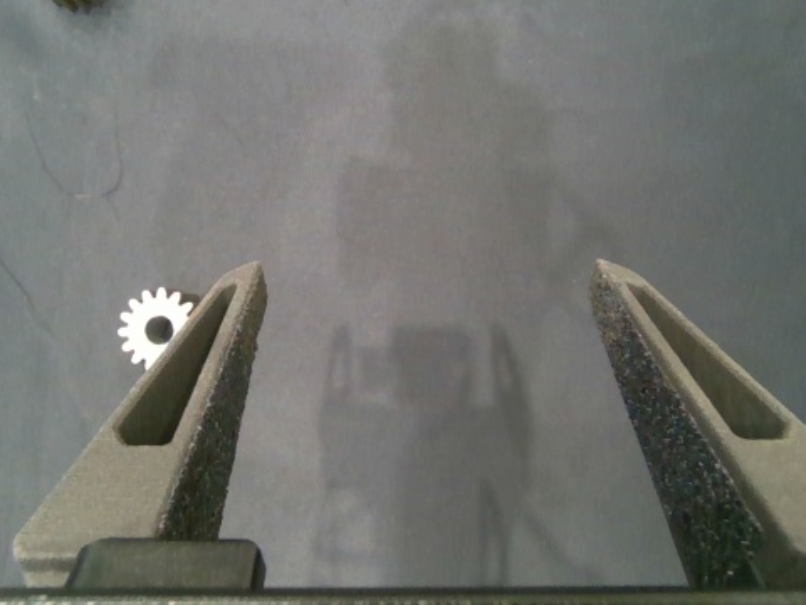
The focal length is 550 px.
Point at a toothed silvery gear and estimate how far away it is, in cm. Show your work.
Position in the image: (158, 313)
Edge pixels: (127, 351), (174, 291)
Apparent size = sqrt((174 - 127)^2 + (351 - 291)^2) = 76 px
Actual size ≈ 3.8 cm
Depth = focal length * actual size / apparent size = 550 * 3.8 / 76 = 27.5 cm
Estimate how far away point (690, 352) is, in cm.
9.6
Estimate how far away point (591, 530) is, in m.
0.284
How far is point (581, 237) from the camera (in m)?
0.288
